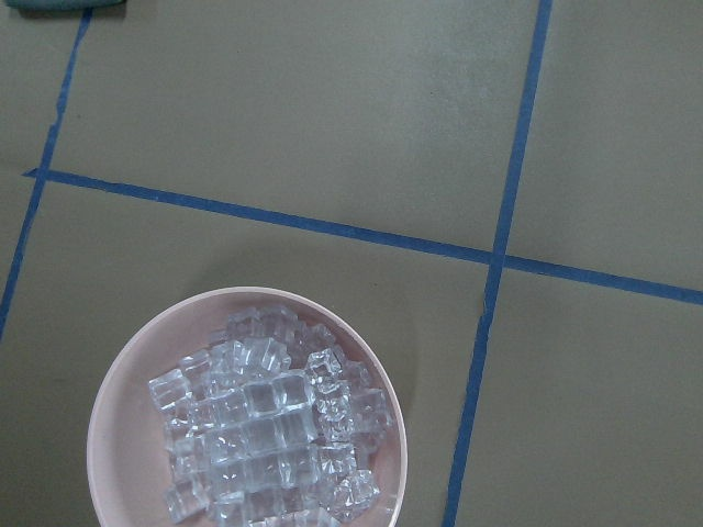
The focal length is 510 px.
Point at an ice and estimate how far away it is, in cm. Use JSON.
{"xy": [187, 499], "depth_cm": 35.8}
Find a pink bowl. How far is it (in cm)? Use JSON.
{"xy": [127, 460], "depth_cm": 34.9}
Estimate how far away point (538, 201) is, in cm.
40.1
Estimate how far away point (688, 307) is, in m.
0.379
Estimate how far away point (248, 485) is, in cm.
34.7
